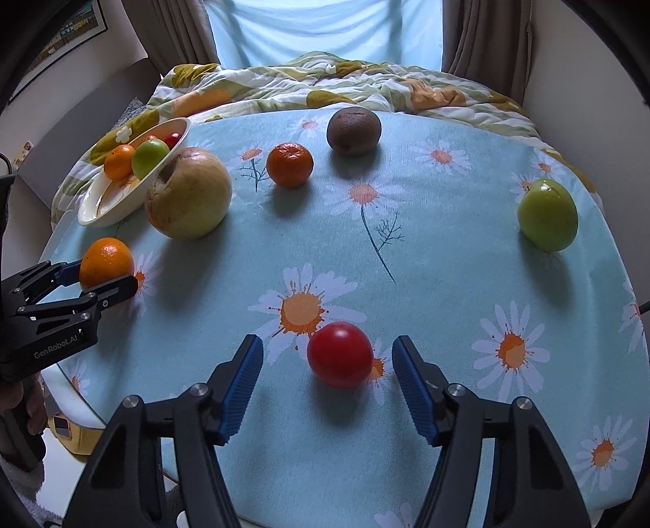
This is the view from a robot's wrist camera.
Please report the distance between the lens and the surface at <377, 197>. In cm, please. 18.3 cm
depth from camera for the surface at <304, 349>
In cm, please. 13.6 cm
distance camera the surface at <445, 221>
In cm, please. 16.6 cm
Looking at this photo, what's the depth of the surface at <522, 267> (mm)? 141 mm
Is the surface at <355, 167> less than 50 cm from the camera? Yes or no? yes
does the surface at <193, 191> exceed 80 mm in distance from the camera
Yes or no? yes
